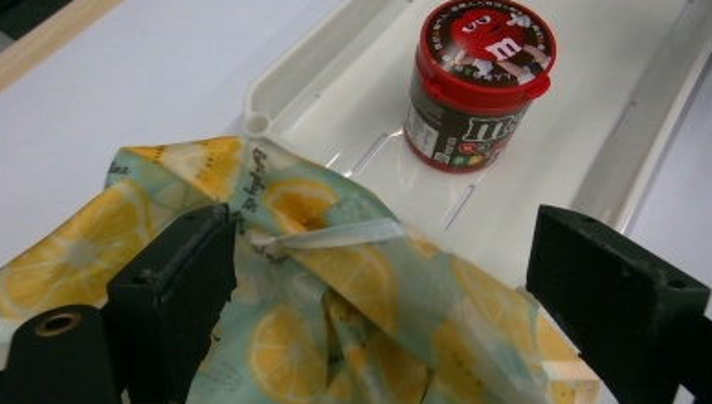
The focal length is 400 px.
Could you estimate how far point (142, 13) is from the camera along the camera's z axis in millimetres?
321

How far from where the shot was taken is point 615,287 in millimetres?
71

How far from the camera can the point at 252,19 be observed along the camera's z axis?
315 millimetres

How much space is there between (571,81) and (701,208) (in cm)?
11.1

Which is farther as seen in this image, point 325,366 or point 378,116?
point 378,116

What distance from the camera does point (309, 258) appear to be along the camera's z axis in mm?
158

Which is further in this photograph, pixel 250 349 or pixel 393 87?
pixel 393 87

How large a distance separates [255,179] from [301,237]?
0.030 metres

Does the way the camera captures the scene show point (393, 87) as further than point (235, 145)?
Yes

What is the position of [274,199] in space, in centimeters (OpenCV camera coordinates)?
(-3.2, -0.1, 15.7)

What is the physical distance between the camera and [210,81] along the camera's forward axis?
0.289m

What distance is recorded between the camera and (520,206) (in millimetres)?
240

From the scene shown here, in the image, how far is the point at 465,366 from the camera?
13.2 centimetres

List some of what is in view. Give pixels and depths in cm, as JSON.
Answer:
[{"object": "bag", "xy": [325, 320], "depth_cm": 18.1}, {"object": "tub", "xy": [476, 83], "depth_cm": 18.2}]

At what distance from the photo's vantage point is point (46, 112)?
0.281 metres

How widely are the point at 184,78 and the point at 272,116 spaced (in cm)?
8.6

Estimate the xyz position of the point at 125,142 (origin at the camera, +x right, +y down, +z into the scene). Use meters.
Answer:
(-0.159, -0.041, 0.269)

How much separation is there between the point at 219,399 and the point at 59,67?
0.279 m
